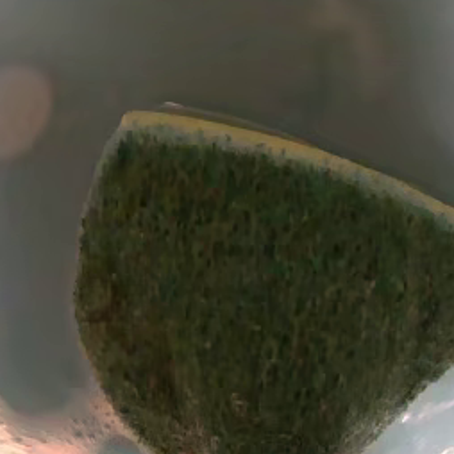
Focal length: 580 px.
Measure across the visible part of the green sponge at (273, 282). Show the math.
Physical span: about 5.2 cm
Edges: (127, 421), (384, 177)
Apparent span = sqrt((384 - 127)^2 + (421 - 177)^2) = 354 px
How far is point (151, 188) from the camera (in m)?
0.079
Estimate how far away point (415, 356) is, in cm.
7.8
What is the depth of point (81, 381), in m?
0.101
